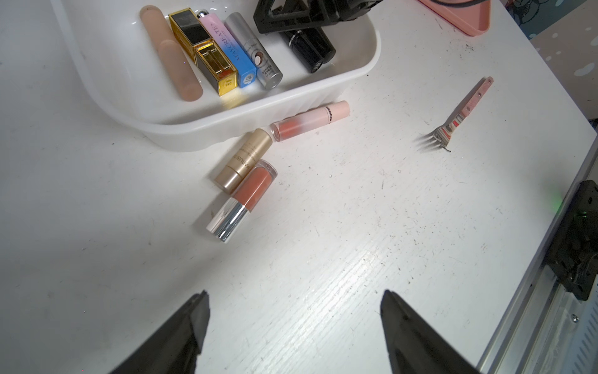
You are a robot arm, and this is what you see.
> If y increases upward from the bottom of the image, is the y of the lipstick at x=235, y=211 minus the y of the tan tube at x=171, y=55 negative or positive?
negative
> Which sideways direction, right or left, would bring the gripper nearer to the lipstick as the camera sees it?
left
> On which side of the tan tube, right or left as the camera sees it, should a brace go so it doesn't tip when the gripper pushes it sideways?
left
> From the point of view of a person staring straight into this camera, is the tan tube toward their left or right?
right
